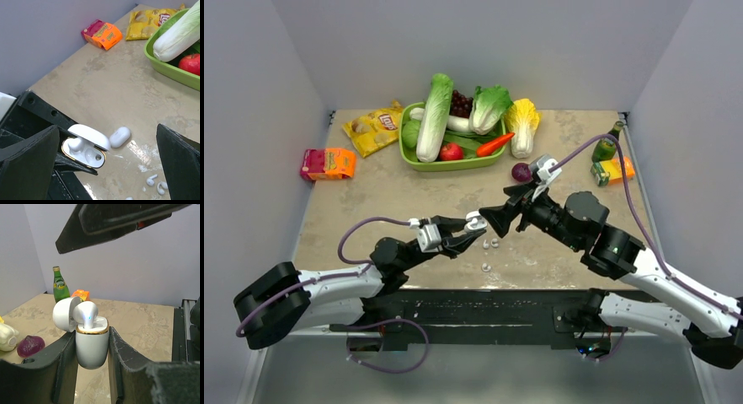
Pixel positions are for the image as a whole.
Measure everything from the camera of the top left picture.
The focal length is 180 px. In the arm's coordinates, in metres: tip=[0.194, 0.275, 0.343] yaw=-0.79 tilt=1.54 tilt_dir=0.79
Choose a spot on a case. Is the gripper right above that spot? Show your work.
Case: at (85, 151)
Spot straight below the gripper: (147, 199)
Error right in the picture ~ -0.041 m
Error up in the picture ~ 0.007 m
Picture right, in the arm's axes = (cos(yaw), sin(yaw)) = (cos(-0.79), sin(-0.79)) = (0.704, -0.710)
Picture up, in the arm's axes = (-sin(yaw), cos(yaw)) = (0.710, 0.704)
Move = error right * picture right + error up * picture up = -0.041 * (0.704, -0.710) + 0.007 * (0.710, 0.704) = (-0.024, 0.034) m
New position = tip + move = (0.194, 0.275) + (-0.024, 0.034) = (0.170, 0.309) m
Length of the move = sqrt((-0.024)**2 + 0.034**2) = 0.042 m
Lined up (within 0.02 m)? 0.042 >= 0.02, so no
